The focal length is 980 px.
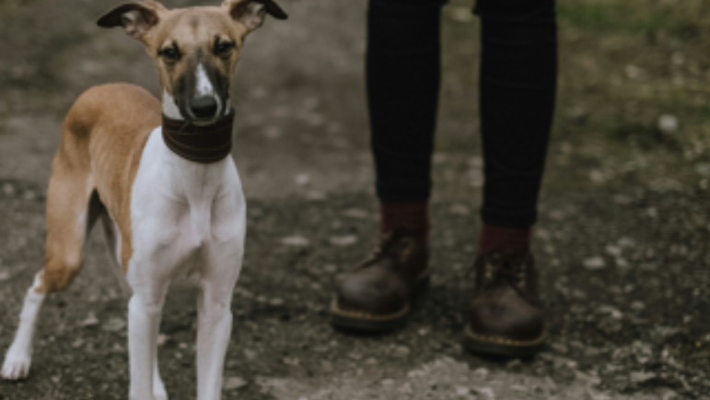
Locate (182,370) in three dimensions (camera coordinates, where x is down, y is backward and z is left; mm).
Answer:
(476, -2724, 482)

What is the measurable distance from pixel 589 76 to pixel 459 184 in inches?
54.7

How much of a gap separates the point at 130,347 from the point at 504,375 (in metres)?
1.12

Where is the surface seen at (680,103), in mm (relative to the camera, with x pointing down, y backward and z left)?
(-443, -4600, -1492)

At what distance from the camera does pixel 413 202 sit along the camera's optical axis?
2.99 meters

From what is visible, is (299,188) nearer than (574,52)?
Yes

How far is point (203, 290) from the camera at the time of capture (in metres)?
2.17

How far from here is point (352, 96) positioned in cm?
483

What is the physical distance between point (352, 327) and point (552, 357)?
1.92ft

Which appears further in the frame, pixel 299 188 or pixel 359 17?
pixel 359 17

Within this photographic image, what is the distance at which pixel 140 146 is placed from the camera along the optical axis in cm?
222

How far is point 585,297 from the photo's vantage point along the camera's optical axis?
3182mm

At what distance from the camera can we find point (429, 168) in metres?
2.97

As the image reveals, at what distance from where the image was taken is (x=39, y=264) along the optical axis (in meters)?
3.15

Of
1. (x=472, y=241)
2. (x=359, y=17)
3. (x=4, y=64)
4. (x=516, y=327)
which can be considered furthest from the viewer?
(x=359, y=17)

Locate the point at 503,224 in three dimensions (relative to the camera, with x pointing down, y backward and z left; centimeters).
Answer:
(7, -289, -43)

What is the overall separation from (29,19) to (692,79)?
3446mm

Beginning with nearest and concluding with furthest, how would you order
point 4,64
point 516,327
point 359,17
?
point 516,327
point 4,64
point 359,17

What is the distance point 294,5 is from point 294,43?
628 millimetres

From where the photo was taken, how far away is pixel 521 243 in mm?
2907

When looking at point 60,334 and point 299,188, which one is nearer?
point 60,334

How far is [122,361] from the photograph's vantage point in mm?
2713

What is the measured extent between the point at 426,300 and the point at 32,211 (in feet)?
4.75
